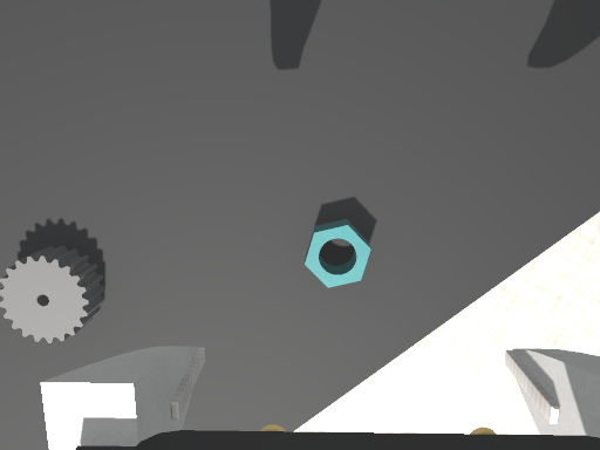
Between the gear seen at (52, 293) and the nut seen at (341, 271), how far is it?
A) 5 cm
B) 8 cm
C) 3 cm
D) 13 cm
D
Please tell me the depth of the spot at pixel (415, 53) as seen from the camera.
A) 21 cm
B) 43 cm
A
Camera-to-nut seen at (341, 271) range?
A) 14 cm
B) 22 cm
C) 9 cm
B
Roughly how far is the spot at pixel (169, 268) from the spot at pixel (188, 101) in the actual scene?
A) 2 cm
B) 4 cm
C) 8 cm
C
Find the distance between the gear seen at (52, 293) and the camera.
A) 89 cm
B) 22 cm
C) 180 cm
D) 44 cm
B
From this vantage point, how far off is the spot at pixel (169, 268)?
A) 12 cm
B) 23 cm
B
